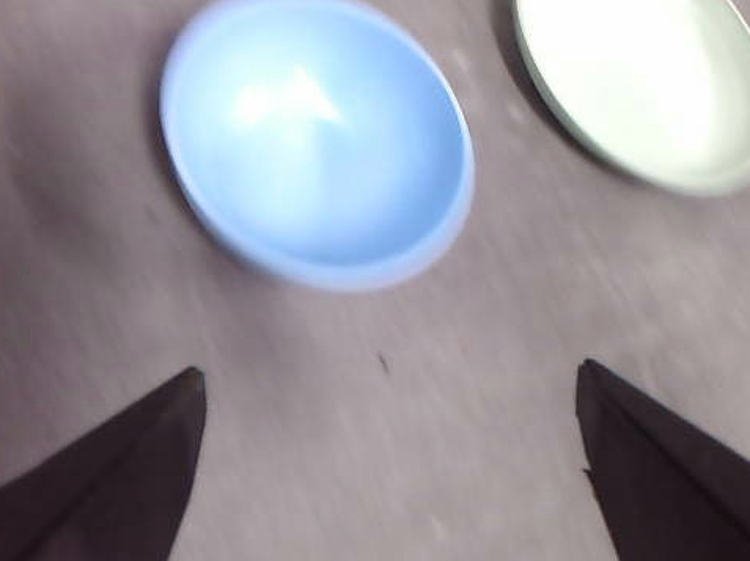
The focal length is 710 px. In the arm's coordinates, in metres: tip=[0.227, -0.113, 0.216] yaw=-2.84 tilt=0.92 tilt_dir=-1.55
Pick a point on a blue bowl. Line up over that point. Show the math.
Blue bowl: pixel (316, 135)
Going straight down, the gripper lands at: (227, 515)
Offset right in the picture: about 0.022 m
Offset up in the picture: about 0.179 m
Picture right, in the arm's axes = (cos(yaw), sin(yaw)) = (cos(-2.84), sin(-2.84)) = (-0.955, -0.297)
Picture up, in the arm's axes = (-sin(yaw), cos(yaw)) = (0.297, -0.955)
Move = offset right * picture right + offset up * picture up = 0.022 * (-0.955, -0.297) + 0.179 * (0.297, -0.955) = (0.032, -0.177) m
Goal = tip + move = (0.227, -0.113) + (0.032, -0.177) = (0.259, -0.290) m
Length of the move = sqrt(0.032^2 + (-0.177)^2) = 0.180 m
Already lined up (within 0.02 m)? 0.180 >= 0.02, so no
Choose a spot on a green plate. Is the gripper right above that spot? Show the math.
Green plate: pixel (645, 49)
Going straight down, the gripper lands at: (227, 515)
Offset right in the picture: about 0.253 m
Offset up in the picture: about 0.308 m
Picture right, in the arm's axes = (cos(yaw), sin(yaw)) = (cos(-2.84), sin(-2.84)) = (-0.955, -0.297)
Picture up, in the arm's axes = (-sin(yaw), cos(yaw)) = (0.297, -0.955)
Move = offset right * picture right + offset up * picture up = 0.253 * (-0.955, -0.297) + 0.308 * (0.297, -0.955) = (-0.150, -0.369) m
Goal = tip + move = (0.227, -0.113) + (-0.150, -0.369) = (0.077, -0.482) m
Length of the move = sqrt((-0.150)^2 + (-0.369)^2) = 0.398 m
Lined up (within 0.02 m)? 0.398 >= 0.02, so no
